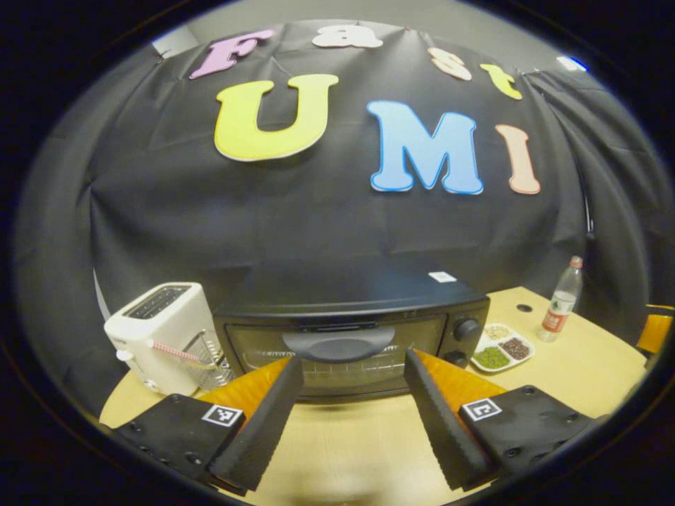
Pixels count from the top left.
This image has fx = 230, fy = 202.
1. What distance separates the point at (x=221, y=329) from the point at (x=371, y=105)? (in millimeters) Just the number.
705
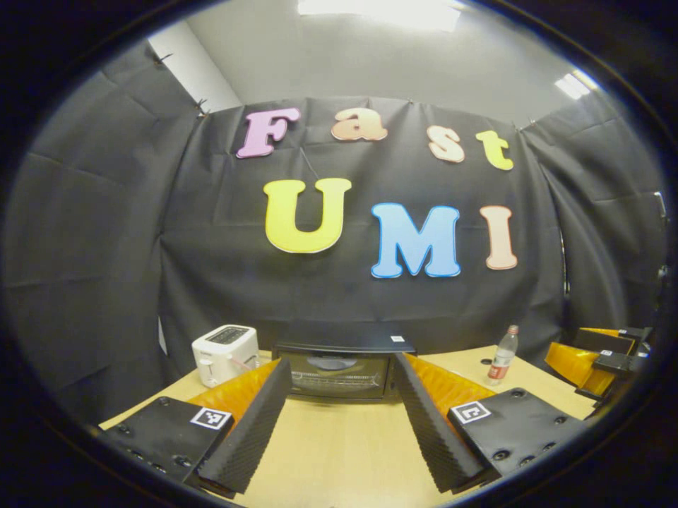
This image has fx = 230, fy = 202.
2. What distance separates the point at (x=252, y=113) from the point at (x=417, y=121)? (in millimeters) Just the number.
931
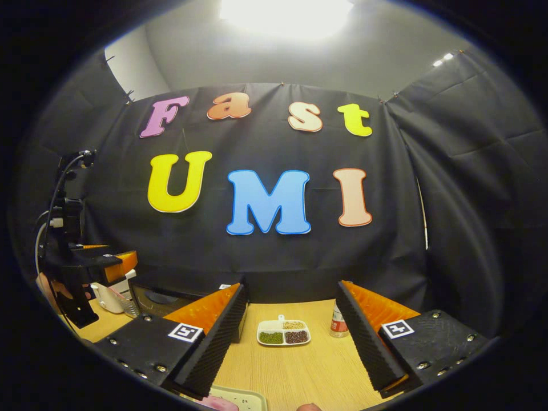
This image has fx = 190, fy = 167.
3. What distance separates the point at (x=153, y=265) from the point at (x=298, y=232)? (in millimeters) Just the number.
682
